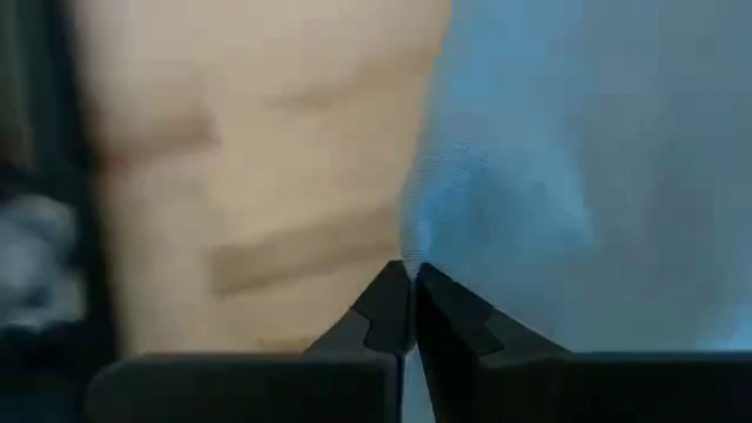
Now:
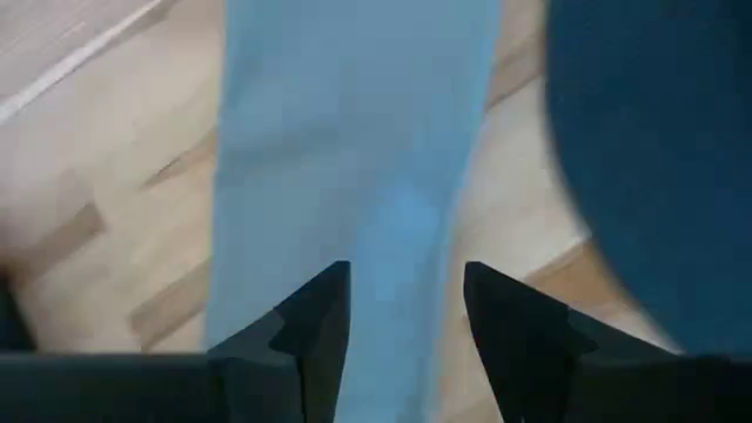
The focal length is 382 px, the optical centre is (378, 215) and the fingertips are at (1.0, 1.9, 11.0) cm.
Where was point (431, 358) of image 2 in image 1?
out of view
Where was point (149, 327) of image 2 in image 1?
[233, 275]
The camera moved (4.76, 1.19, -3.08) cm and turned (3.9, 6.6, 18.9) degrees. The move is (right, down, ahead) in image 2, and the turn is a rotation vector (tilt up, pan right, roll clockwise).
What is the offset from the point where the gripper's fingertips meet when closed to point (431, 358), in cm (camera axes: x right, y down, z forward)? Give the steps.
In image 1: out of view, so can't triangulate
Depth by eye ≈ 16.0 cm
Right of the camera = (x - centre x) * depth / focal length = (431 - 378) * 16.0 / 382 = 2.2 cm
Down from the camera = (y - centre y) * depth / focal length = (358 - 215) * 16.0 / 382 = 6.0 cm
Offset = (right, down, depth) - fingertips = (2.2, 6.0, 16.0) - (1.0, 1.9, 11.0) = (1.2, 4.1, 5.0) cm
Between the fingers? no
